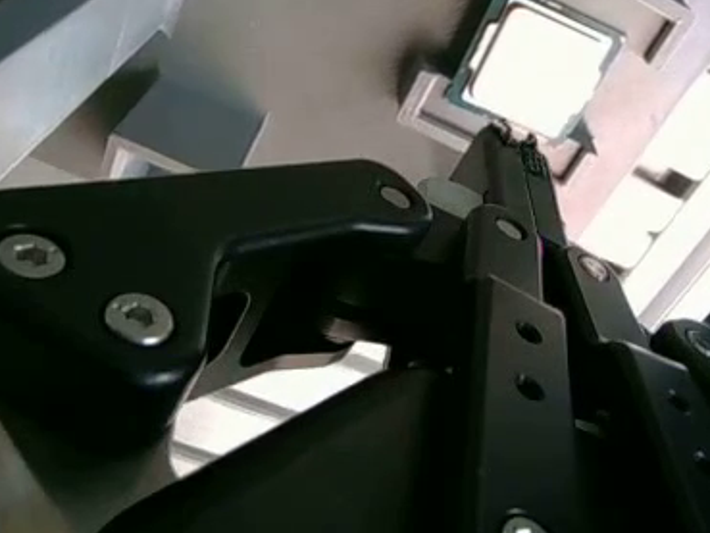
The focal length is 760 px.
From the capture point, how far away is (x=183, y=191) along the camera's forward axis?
0.10 m

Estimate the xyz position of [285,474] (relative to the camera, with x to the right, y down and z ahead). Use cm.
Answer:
(-0.6, 1.9, 7.1)

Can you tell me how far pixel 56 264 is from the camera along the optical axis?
0.260 ft

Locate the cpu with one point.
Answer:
(539, 66)

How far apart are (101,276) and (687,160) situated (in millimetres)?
204

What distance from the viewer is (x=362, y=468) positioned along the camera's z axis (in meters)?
0.07

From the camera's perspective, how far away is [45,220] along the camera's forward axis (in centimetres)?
8.4

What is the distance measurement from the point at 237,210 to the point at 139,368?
31mm

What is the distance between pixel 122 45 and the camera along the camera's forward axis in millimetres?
185

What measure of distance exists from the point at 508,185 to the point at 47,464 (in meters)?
0.10

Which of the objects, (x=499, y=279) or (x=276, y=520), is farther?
(x=499, y=279)

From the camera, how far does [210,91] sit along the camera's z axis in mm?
229

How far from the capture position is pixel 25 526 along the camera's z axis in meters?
0.07

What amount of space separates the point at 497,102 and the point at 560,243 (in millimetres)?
86

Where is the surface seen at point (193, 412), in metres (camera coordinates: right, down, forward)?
(-0.064, 0.059, 0.320)

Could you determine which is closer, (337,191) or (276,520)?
(276,520)

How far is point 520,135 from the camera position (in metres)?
0.22

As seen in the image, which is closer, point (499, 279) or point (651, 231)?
point (499, 279)
